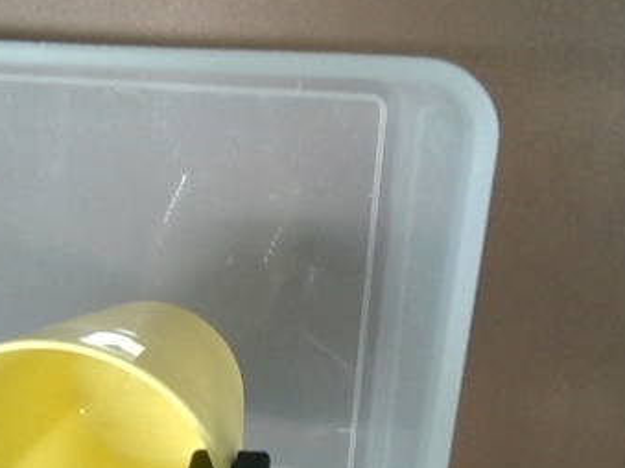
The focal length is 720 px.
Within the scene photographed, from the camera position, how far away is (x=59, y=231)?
0.25 meters

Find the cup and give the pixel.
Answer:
(48, 444)

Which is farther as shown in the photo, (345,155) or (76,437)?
(345,155)

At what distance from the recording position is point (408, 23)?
229 mm

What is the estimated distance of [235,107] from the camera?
239mm

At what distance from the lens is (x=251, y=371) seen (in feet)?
0.87

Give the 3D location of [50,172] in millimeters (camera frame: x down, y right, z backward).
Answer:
(-22, -93, -248)

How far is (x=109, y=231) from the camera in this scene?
25.3 cm

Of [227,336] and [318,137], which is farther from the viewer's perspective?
[227,336]

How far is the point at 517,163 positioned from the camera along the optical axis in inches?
9.39

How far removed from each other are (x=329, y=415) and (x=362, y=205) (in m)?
0.08

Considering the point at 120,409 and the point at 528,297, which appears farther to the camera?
the point at 528,297

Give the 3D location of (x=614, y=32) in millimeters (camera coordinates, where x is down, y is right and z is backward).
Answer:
(-62, 93, -226)

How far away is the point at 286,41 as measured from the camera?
232mm

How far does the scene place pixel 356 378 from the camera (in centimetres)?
26.3

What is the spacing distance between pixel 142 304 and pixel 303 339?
6.1 centimetres

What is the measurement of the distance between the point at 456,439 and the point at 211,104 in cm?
15.1

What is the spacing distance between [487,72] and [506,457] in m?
0.14
